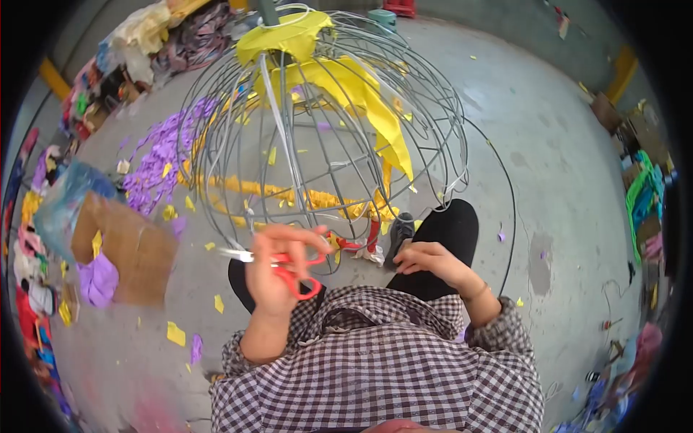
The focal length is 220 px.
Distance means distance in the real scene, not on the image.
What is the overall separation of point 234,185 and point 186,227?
33.39 inches

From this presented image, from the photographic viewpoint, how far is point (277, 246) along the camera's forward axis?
0.821 ft

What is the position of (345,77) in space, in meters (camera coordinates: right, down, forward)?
(0.014, -0.310, 0.394)

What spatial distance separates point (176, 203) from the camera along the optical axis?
1.211 metres

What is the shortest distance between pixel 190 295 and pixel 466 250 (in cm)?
127.5

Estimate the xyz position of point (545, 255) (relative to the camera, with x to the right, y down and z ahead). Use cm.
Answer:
(121.4, 17.8, 87.4)

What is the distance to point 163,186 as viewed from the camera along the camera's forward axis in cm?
123.6

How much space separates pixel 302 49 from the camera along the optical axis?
29.5 cm

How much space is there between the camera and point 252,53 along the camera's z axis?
291mm

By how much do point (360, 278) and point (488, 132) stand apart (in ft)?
4.161

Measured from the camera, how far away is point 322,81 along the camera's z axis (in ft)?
1.233

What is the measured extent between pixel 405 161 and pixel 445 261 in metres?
0.237

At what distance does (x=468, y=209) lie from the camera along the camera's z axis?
506mm

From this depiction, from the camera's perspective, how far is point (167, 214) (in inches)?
45.66

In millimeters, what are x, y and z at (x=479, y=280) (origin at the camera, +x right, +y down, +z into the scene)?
(256, 100, 338)

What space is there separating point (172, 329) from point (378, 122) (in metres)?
1.426

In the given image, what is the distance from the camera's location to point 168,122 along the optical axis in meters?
1.486

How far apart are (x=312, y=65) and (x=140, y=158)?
2101 millimetres
